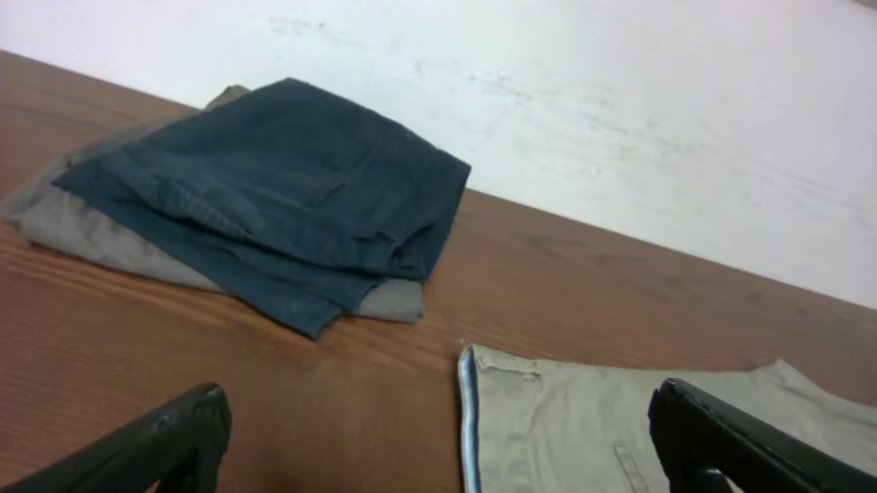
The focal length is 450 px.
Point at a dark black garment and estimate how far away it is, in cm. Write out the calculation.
Position in the image: (288, 191)
Edges: (174, 123), (427, 276)
Apparent size = sqrt((427 - 174)**2 + (276 - 123)**2) = 296 px
Physical size ~ 27.5 cm
Depth = focal length * physical size / apparent size = 450 * 27.5 / 296 = 41.8 cm
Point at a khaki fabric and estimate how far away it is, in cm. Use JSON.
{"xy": [562, 418], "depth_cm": 32.0}
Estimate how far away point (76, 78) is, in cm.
53.4
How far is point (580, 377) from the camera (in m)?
0.36
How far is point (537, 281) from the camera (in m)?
0.47
